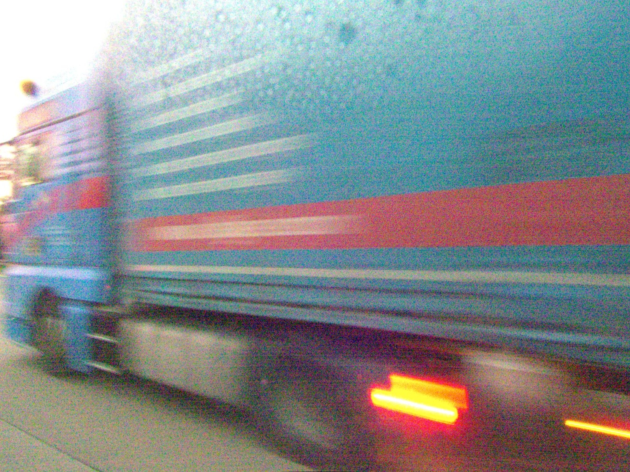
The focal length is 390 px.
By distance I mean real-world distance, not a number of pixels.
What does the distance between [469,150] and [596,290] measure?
0.85 meters

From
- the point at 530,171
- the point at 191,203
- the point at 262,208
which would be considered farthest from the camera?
the point at 191,203

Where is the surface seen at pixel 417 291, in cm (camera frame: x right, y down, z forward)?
(57, 30, 212)

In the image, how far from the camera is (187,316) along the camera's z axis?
3487mm

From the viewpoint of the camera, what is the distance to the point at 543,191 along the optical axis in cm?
181

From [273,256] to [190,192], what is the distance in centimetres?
99

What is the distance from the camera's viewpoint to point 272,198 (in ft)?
8.93

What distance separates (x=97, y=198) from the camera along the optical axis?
3977 mm

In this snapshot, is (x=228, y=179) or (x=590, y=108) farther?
(x=228, y=179)

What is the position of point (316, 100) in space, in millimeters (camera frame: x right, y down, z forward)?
(12, -846, 2527)

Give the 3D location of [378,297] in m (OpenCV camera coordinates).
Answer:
(0.37, 0.34, 2.23)

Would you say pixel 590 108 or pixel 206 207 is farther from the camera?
pixel 206 207

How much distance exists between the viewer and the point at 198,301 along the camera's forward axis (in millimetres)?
3086

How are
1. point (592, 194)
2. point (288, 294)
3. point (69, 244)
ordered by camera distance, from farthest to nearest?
point (69, 244) > point (288, 294) > point (592, 194)

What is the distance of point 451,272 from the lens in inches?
80.2

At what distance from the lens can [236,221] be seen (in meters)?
2.88

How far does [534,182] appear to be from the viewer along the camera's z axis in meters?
1.82

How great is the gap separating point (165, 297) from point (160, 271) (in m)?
0.29

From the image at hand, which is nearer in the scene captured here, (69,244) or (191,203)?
(191,203)

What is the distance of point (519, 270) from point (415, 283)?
1.70 ft

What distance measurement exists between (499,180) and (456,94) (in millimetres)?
501

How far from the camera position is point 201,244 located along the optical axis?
10.1ft

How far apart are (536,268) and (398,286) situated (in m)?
0.70
